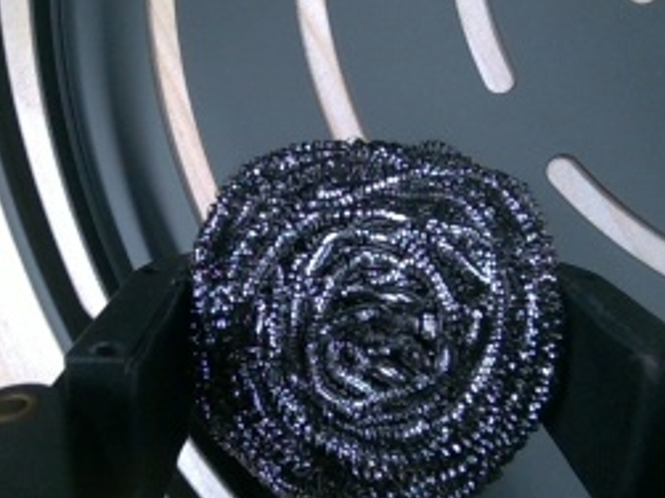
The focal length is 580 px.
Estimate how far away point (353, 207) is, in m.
0.07
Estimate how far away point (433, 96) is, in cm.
14.7
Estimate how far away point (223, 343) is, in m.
0.07
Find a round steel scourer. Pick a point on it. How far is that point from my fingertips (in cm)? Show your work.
Where the fingertips would meet: at (349, 284), depth ~ 11.2 cm
Round steel scourer: at (377, 305), depth ~ 6.8 cm
Forward = object depth - fingertip depth = 6.8 - 11.2 = -4.4 cm
Right of the fingertips ~ 0.0 cm
Down from the fingertips ~ 0.0 cm
Total distance = sqrt(forward**2 + right**2 + down**2) = sqrt((-4.4)**2 + 0.0**2 + 0.0**2) = 4.4 cm
